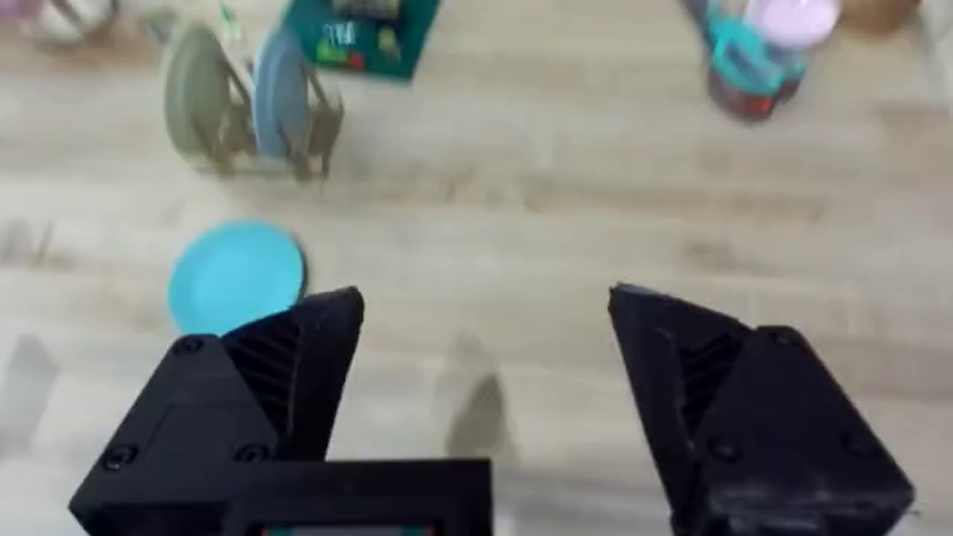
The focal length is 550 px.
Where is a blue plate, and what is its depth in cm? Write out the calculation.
Position in the image: (236, 282)
Edge pixels: (168, 301), (298, 250)
Apparent span = √((298 − 168)² + (301 − 250)²) = 140 px
Real span ≈ 11.4 cm
Distance from the camera = focal length × real span ÷ apparent span = 550 × 11.4 ÷ 140 = 44.8 cm
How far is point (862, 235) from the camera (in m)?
0.443
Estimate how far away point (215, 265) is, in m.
0.466
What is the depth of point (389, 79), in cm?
53.8
